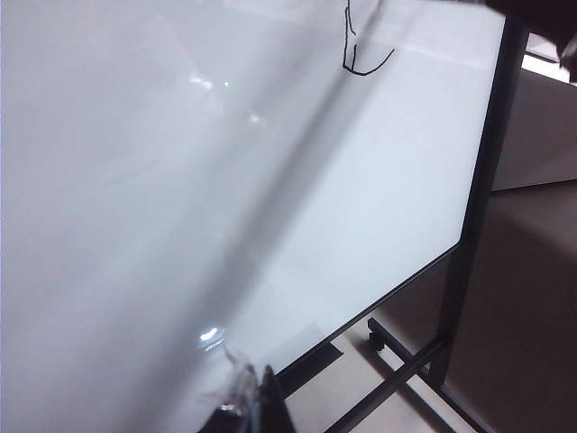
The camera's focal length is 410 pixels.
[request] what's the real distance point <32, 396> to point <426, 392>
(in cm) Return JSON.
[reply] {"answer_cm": 111.6}
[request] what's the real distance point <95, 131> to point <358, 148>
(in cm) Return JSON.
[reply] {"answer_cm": 27.3}
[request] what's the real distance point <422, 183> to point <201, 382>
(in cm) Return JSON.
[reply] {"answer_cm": 39.2}
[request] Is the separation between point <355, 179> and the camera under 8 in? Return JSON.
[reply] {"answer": false}
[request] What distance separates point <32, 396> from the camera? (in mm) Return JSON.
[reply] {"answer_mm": 365}
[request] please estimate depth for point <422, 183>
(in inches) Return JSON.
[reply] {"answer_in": 22.8}
